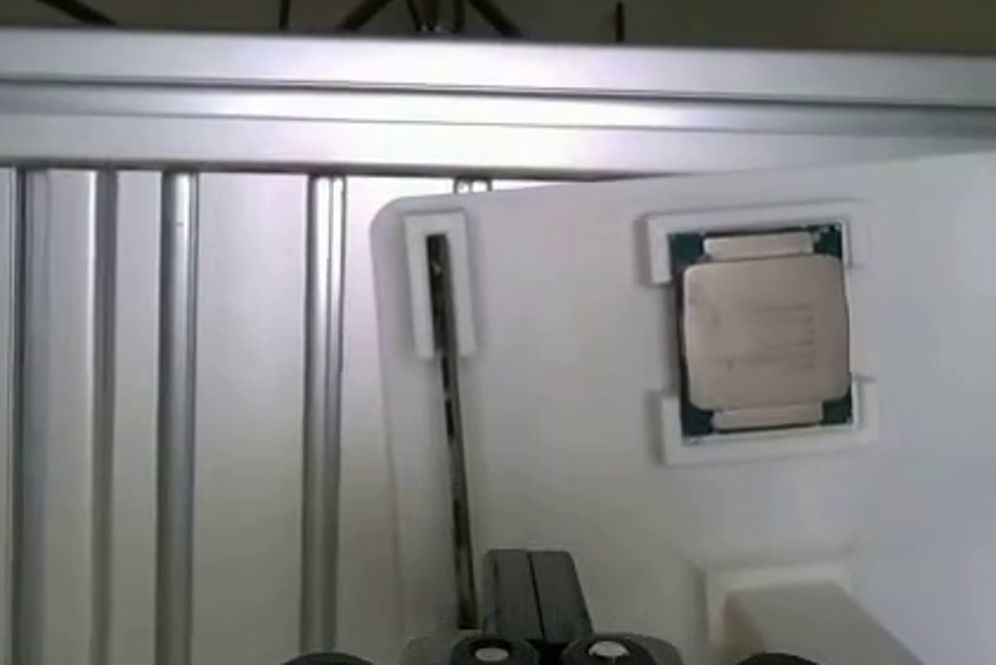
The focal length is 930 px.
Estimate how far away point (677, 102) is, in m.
0.26
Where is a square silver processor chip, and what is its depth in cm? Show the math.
Location: (765, 320)
Opposite edges: (684, 337), (847, 328)
Apparent span = sqrt((847 - 684)^2 + (337 - 328)^2) = 163 px
Real span ≈ 4.2 cm
Depth = focal length * real span / apparent span = 930 * 4.2 / 163 = 24.0 cm
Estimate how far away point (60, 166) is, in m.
0.25
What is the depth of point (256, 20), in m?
1.11
